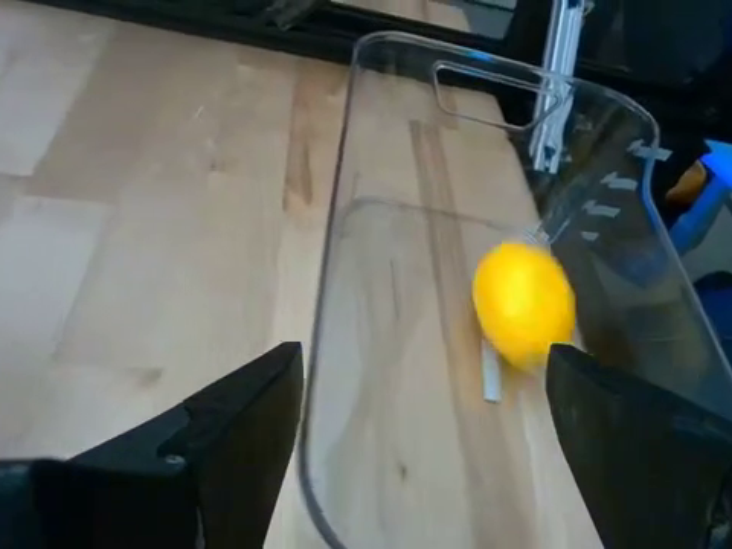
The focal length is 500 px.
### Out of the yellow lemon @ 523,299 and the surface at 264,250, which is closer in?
The yellow lemon @ 523,299.

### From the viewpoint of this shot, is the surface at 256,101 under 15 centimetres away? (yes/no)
No.

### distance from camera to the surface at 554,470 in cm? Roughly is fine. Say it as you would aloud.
Twenty-four centimetres.

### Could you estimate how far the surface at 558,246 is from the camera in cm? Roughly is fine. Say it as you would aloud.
Thirty-five centimetres.

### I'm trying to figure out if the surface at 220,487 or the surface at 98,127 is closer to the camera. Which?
The surface at 220,487.

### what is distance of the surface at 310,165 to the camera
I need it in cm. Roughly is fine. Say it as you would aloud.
Thirty-five centimetres.

